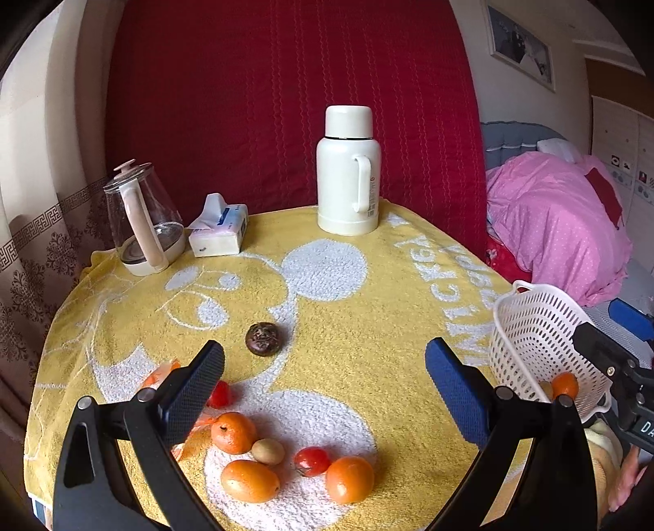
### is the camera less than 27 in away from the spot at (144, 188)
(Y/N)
Y

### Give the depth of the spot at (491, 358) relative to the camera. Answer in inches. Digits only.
8

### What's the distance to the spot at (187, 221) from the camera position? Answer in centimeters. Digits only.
89

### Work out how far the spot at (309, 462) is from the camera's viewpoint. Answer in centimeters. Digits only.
15

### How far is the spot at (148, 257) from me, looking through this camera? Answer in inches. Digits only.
13

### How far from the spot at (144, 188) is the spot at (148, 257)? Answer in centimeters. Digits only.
13

